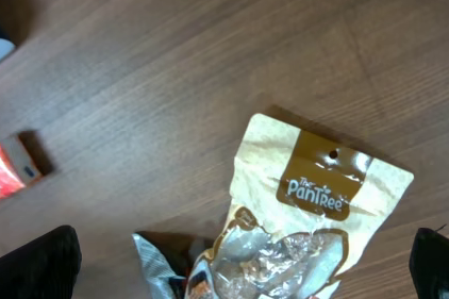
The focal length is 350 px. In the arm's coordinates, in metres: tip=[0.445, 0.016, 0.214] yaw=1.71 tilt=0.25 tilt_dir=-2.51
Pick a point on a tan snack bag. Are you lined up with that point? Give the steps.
Tan snack bag: pixel (317, 193)
Spot straight below the gripper: (275, 105)
Offset right in the image ≈ 0.040 m
Offset up in the image ≈ -0.071 m
Image right, in the arm's axes = (cos(yaw), sin(yaw)) = (cos(1.71), sin(1.71)) = (-0.139, 0.990)
Image up, in the arm's axes = (-sin(yaw), cos(yaw)) = (-0.990, -0.139)
Move = offset right * image right + offset up * image up = 0.040 * (-0.139, 0.990) + (-0.071) * (-0.990, -0.139) = (0.065, 0.049) m
New position = tip + move = (0.445, 0.016) + (0.065, 0.049) = (0.510, 0.065) m
Distance to move = sqrt(0.065^2 + 0.049^2) = 0.081 m
Lined up (within 0.02 m)? 0.081 >= 0.02, so no
